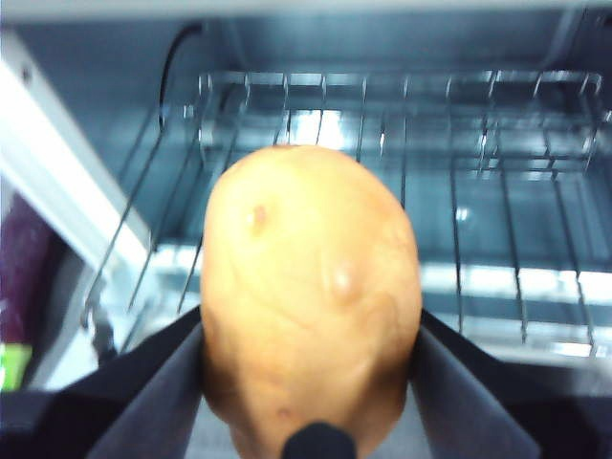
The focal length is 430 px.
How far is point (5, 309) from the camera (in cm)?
25.7
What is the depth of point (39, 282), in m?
0.276
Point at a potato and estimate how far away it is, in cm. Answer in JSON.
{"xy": [311, 288], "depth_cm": 8.6}
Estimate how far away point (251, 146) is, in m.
0.305
